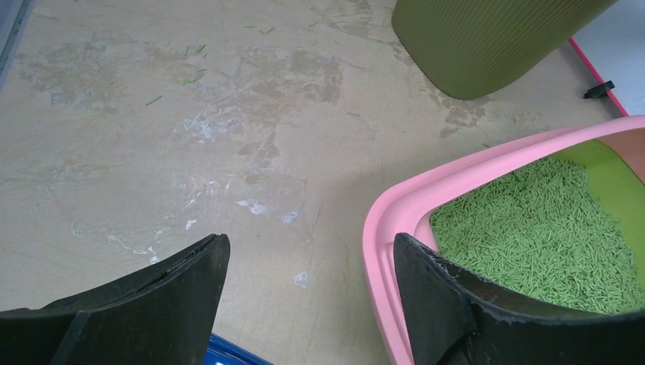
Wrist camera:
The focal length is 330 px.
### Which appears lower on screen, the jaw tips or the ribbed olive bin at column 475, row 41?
the jaw tips

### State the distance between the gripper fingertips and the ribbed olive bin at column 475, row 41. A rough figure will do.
35cm

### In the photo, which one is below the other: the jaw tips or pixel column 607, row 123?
the jaw tips

